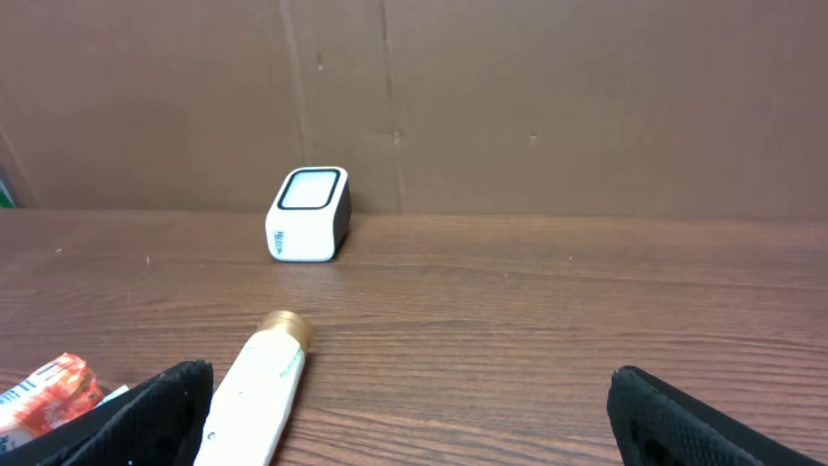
**What distance along the pointing axis separates the jaws from the white barcode scanner?**
approx. 0.411 metres

**What is the distance that the fingertips are from the white tube?**
approx. 0.240 metres

**For alignment with the white barcode scanner, what lateral step should the arm take?**
left 0.129 metres

